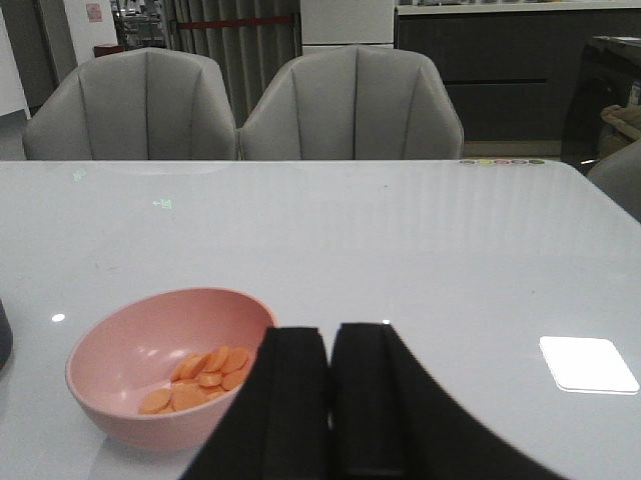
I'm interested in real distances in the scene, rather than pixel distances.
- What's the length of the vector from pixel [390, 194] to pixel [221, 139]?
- Approx. 50.2 cm.
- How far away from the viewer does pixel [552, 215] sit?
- Approx. 64.1 cm.
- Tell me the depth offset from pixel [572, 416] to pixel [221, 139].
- Approx. 74.7 cm.
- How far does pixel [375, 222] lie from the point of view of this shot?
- Approx. 63.7 cm.
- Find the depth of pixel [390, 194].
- Approx. 72.3 cm.
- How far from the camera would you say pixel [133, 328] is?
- Approx. 36.7 cm.
